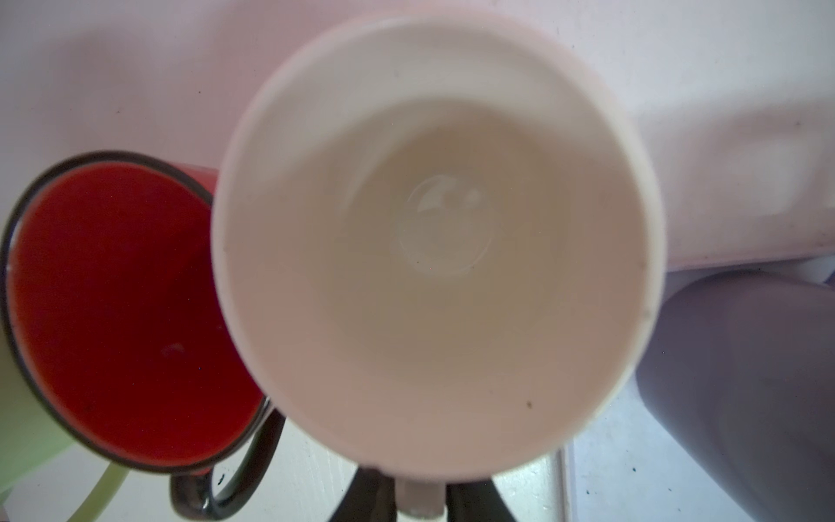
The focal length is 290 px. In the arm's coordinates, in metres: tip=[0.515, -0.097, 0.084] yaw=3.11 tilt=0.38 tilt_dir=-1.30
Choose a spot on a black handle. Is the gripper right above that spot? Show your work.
Black handle: at (195, 503)
Where the gripper would land: (418, 425)
Offset right in the image ≈ -0.074 m
Offset up in the image ≈ -0.026 m
Image right, in the arm's axes = (cos(yaw), sin(yaw)) = (cos(3.11), sin(3.11)) = (-1.000, 0.032)
Image up, in the arm's axes = (-sin(yaw), cos(yaw)) = (-0.032, -1.000)
Move = offset right * image right + offset up * image up = -0.074 * (-1.000, 0.032) + (-0.026) * (-0.032, -1.000) = (0.075, 0.024) m
Target = tip + move = (0.515, -0.097) + (0.075, 0.024) = (0.590, -0.073) m
Length of the move = sqrt(0.075^2 + 0.024^2) = 0.079 m
Lined up (within 0.02 m)? 0.079 >= 0.02, so no
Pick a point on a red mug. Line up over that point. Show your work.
Red mug: at (126, 356)
Where the gripper would land: (418, 425)
Offset right in the image ≈ -0.109 m
Offset up in the image ≈ 0.016 m
Image right, in the arm's axes = (cos(yaw), sin(yaw)) = (cos(3.11), sin(3.11)) = (-1.000, 0.032)
Image up, in the arm's axes = (-sin(yaw), cos(yaw)) = (-0.032, -1.000)
Move = offset right * image right + offset up * image up = -0.109 * (-1.000, 0.032) + 0.016 * (-0.032, -1.000) = (0.108, -0.019) m
Target = tip + move = (0.515, -0.097) + (0.108, -0.019) = (0.623, -0.116) m
Length of the move = sqrt(0.108^2 + (-0.019)^2) = 0.110 m
Lined up before the move (within 0.02 m)? 0.110 >= 0.02, so no
